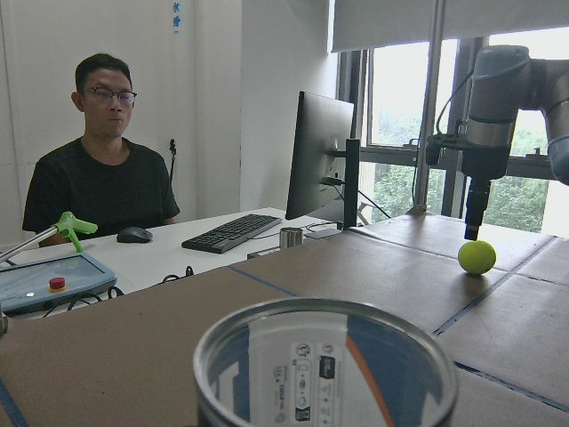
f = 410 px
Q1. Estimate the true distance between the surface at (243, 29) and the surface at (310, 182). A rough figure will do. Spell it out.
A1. one hundred fifty-three centimetres

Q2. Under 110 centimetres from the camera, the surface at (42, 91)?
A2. no

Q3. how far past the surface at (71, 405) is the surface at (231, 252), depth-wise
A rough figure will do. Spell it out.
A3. eighty-one centimetres

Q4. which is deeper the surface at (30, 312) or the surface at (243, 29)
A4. the surface at (243, 29)

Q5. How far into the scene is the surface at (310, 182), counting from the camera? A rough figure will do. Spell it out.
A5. one hundred twelve centimetres

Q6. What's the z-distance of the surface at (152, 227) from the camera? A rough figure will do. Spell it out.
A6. one hundred fifty centimetres

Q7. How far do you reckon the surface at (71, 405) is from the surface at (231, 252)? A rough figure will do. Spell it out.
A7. eighty-one centimetres

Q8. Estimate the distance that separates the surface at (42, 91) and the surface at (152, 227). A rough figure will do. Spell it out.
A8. one hundred thirty-one centimetres

